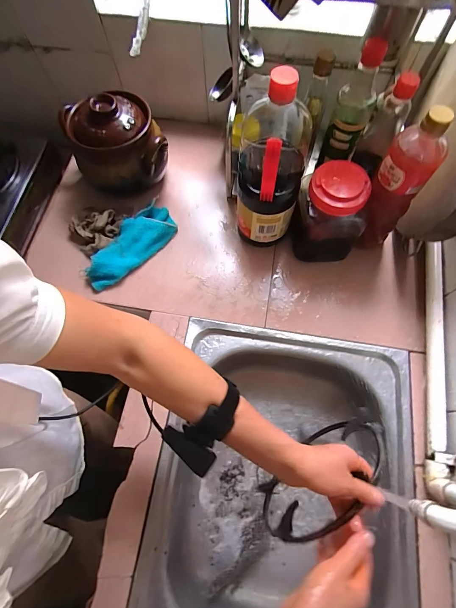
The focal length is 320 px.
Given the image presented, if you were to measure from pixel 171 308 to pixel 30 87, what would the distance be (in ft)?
2.297

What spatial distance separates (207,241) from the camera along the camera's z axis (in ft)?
2.179

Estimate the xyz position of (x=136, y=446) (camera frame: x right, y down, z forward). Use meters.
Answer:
(-0.147, 0.230, 0.508)

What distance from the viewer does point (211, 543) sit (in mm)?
563

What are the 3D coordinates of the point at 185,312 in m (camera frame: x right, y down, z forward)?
(-0.080, 0.016, 0.598)

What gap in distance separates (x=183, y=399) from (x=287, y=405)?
36.4 centimetres

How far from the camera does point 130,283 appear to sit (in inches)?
24.35

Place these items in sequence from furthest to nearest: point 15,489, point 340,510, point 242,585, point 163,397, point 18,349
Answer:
point 242,585 → point 340,510 → point 163,397 → point 18,349 → point 15,489

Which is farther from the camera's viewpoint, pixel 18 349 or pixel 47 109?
pixel 47 109

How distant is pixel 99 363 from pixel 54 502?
27.9cm

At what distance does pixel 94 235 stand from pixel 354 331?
0.535 meters

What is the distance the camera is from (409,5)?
0.421 m

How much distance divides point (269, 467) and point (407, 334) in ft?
1.216

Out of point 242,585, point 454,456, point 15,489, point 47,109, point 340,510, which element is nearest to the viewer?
point 15,489

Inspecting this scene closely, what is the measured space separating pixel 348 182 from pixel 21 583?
2.293ft

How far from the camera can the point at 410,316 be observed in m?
0.593

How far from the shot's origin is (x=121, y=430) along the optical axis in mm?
520

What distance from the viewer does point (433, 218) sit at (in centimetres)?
49.1

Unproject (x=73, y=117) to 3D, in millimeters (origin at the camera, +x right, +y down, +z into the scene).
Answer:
(-295, -357, 605)

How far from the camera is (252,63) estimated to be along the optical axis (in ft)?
1.959

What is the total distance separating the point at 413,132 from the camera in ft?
1.449

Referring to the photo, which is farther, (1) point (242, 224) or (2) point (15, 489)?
(1) point (242, 224)
